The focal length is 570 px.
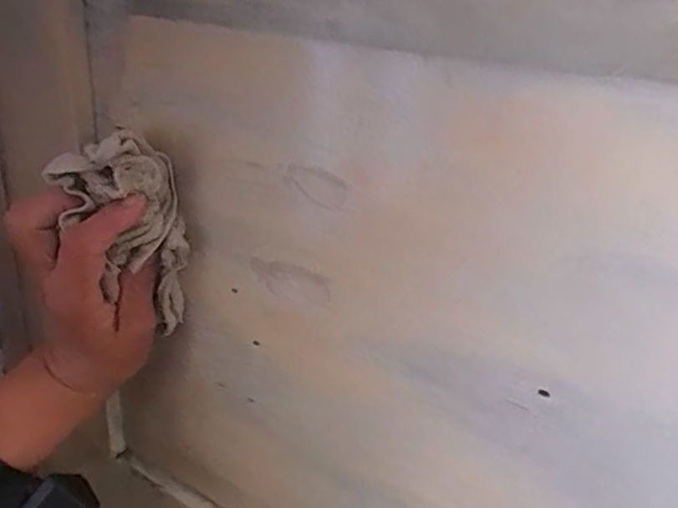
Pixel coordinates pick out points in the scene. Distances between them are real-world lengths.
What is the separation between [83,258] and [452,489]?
22.2 centimetres

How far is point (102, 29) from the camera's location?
323mm

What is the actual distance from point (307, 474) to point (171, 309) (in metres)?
0.127

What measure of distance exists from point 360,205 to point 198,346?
153 mm

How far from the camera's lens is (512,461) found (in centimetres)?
26.3

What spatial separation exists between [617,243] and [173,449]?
32.4cm

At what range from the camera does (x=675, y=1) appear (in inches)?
6.96

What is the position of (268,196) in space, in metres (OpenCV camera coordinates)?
(-0.036, -0.029, 0.293)

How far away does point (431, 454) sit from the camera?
28.9 centimetres

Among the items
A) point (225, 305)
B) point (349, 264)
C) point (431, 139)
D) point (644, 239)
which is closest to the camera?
point (644, 239)

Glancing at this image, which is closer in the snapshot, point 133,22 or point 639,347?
point 639,347

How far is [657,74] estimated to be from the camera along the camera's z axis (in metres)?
0.186

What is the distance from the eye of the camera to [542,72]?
205 millimetres

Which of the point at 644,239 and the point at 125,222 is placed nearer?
the point at 644,239

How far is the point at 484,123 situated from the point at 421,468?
0.177 metres

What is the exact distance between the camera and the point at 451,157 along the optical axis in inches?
9.40

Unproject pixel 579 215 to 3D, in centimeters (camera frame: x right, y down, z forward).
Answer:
(9.0, -1.4, 21.4)

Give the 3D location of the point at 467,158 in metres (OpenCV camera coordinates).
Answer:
(0.052, -0.039, 0.234)

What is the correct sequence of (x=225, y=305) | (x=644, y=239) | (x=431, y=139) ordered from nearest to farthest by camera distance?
(x=644, y=239)
(x=431, y=139)
(x=225, y=305)

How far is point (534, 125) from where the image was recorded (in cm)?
21.4

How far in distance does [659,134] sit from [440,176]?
82 mm

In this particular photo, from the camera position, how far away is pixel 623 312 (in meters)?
0.215
